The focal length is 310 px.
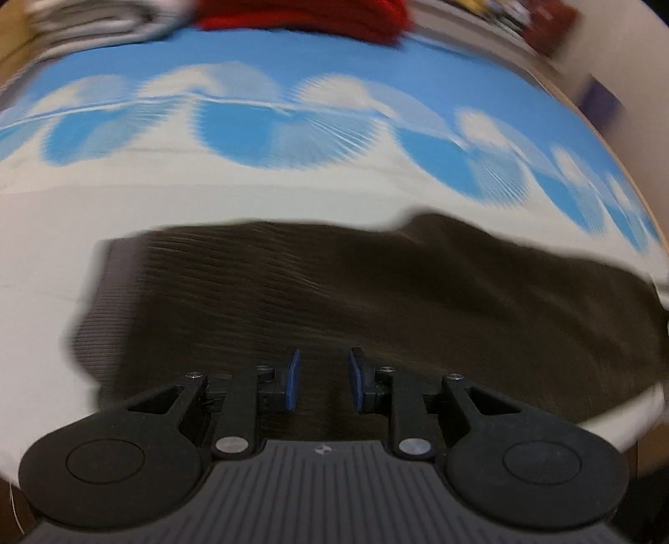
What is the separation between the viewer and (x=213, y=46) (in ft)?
1.748

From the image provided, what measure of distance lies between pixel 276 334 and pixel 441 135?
1.523 ft

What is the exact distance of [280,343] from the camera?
215 mm

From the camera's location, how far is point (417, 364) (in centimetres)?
23.7

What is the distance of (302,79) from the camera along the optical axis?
49.6 centimetres

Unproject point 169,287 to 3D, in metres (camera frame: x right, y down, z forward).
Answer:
(-0.111, 0.004, 0.200)

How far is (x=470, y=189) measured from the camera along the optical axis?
42.1cm

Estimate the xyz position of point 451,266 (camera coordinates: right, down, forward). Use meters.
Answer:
(0.115, -0.014, 0.273)

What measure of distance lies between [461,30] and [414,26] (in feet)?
0.898

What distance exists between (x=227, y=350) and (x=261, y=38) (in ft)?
2.483

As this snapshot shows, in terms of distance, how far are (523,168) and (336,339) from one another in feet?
1.801

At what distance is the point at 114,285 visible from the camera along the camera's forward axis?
19.0 centimetres

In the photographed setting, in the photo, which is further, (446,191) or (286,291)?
(446,191)

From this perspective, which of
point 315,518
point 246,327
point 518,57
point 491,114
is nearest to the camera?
point 315,518

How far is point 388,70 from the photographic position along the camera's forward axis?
0.597 m

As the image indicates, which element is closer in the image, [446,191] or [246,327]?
[246,327]

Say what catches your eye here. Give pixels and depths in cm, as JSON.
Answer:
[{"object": "bed sheet", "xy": [292, 188], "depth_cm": 35.2}, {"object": "red garment", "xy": [314, 16], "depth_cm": 60.3}]

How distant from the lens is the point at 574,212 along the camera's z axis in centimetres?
48.9
